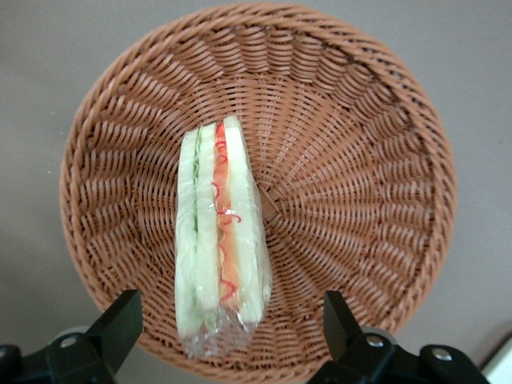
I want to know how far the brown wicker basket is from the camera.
Estimated at 26 cm.
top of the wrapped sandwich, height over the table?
Its top is 13 cm up.
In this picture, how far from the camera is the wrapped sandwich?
Somewhere near 18 cm.
